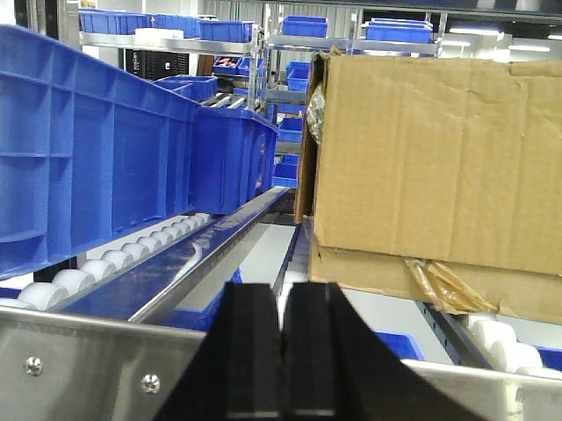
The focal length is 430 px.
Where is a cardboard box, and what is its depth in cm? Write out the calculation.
Pixel: (439, 166)
Edge pixels: (427, 302), (435, 59)
Size in pixels = √((435 − 427)² + (302 − 59)²) = 243 px
Actual size ≈ 19.4 cm
Depth = focal length × actual size ÷ size in pixels = 430 × 19.4 ÷ 243 = 34.3 cm
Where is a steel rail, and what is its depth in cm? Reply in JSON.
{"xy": [97, 367], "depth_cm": 20.5}
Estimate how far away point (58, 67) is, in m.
0.317
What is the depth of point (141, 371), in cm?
20.2
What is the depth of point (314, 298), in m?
0.105
